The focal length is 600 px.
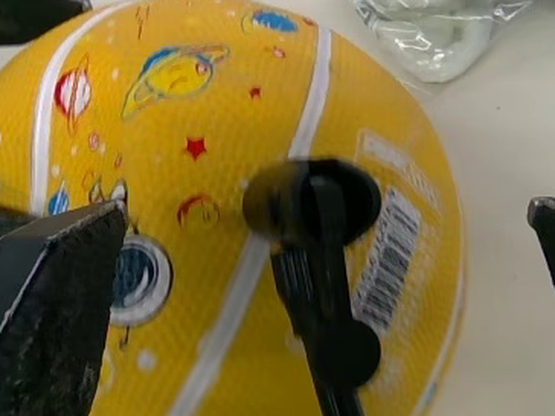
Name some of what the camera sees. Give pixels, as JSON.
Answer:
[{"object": "needle", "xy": [308, 200]}]

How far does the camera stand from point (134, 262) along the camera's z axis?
0.121m

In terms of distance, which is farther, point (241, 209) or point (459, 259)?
point (459, 259)

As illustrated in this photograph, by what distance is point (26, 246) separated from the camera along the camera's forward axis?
71 millimetres

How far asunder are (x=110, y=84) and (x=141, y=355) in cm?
6.0

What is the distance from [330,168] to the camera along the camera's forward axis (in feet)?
0.309

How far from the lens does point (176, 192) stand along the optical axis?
4.88 inches

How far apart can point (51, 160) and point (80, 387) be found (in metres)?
0.068

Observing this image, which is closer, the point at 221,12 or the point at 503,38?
the point at 221,12

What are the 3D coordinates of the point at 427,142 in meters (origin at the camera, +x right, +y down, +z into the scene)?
(0.043, -0.019, 0.173)

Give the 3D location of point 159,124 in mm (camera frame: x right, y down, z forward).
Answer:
(-26, -18, 128)

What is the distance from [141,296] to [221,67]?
5.5cm

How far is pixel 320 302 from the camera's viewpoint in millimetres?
92

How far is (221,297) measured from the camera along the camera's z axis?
0.122 m

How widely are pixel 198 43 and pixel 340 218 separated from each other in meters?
0.071

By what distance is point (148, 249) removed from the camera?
12.2 centimetres

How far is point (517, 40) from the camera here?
332 mm

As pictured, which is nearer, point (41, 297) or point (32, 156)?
point (41, 297)
